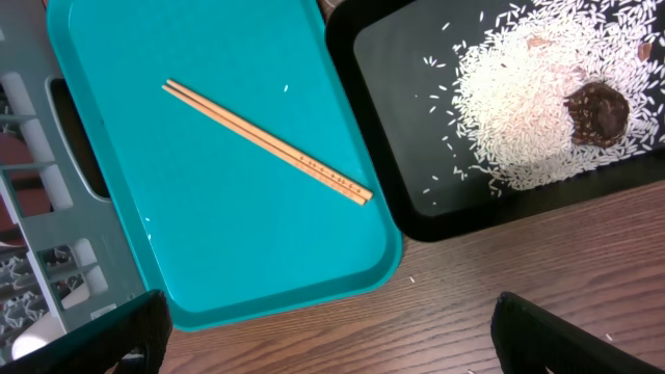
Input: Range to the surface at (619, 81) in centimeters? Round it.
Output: Maybe 22 cm.
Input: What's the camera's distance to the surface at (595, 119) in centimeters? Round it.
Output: Around 23 cm.
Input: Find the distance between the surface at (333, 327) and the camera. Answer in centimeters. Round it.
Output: 33 cm.
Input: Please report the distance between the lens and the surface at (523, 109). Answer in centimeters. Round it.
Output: Somewhere near 24 cm.
